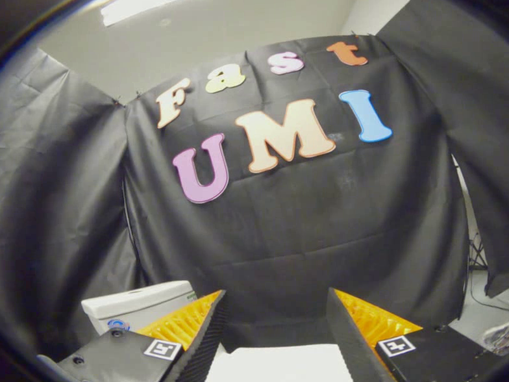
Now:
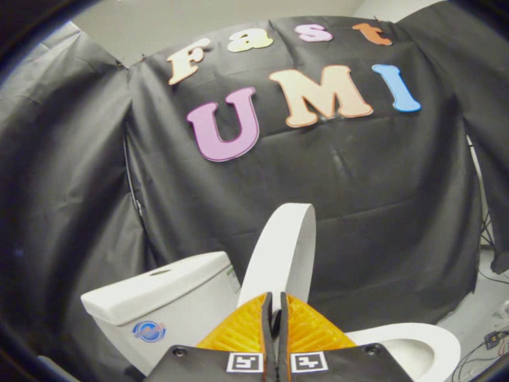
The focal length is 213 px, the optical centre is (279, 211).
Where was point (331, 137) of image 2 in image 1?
[292, 178]
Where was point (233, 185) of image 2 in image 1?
[210, 224]
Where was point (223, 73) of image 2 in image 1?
[199, 118]
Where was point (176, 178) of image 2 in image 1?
[165, 215]
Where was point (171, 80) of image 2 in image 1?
[159, 124]
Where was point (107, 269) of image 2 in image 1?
[106, 286]
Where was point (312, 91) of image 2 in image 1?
[274, 134]
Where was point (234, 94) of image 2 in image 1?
[207, 141]
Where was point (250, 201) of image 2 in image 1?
[224, 237]
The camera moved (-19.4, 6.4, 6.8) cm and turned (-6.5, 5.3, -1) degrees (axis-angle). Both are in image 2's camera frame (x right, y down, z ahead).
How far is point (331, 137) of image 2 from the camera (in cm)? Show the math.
In image 1: (292, 178)
Lens distortion: too large to triangulate
Depth: about 66.8 cm
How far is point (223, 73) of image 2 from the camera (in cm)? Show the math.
In image 1: (199, 118)
Lens distortion: too large to triangulate
Depth: about 68.7 cm
